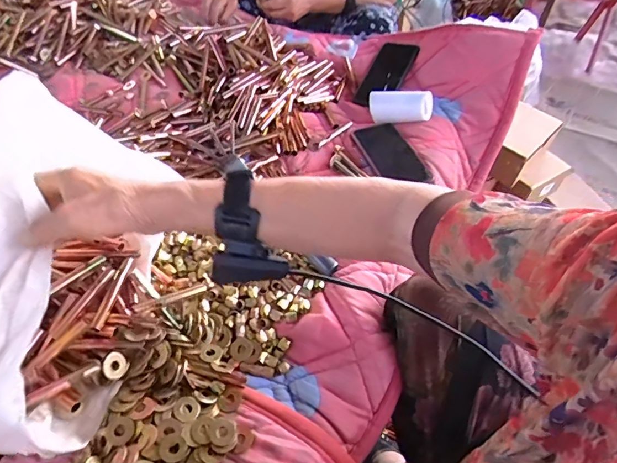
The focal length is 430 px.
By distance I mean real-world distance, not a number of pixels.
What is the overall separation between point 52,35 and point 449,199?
2.846 ft

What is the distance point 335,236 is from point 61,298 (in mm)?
306

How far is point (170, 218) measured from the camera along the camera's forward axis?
1.192ft

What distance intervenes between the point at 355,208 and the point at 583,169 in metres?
1.244

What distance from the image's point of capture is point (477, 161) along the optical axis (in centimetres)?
71.3

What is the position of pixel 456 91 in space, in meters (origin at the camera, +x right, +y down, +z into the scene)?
(0.253, -0.238, 0.747)

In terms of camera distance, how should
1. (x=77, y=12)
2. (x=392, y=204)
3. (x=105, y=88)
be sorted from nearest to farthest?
(x=392, y=204)
(x=105, y=88)
(x=77, y=12)

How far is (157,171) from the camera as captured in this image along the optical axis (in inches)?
19.21

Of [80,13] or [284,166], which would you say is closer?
[284,166]

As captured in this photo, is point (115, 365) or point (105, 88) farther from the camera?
point (105, 88)

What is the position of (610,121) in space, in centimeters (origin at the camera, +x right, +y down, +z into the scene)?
(99.0, -36.0, 143.4)

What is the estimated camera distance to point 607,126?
1.408 m

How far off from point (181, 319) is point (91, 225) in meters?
0.170

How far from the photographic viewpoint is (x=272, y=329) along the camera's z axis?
0.495 meters

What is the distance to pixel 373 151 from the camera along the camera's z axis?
26.32 inches

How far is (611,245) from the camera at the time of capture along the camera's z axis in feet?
0.723

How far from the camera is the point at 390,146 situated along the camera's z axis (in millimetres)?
671

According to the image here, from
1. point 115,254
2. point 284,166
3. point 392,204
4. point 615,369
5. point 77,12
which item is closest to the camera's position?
point 615,369

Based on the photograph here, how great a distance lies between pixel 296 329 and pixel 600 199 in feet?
3.728

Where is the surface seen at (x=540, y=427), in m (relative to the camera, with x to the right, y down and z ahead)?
(0.135, 0.114, 0.251)

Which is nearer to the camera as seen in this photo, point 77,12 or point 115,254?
point 115,254

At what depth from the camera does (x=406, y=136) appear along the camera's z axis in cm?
70.2
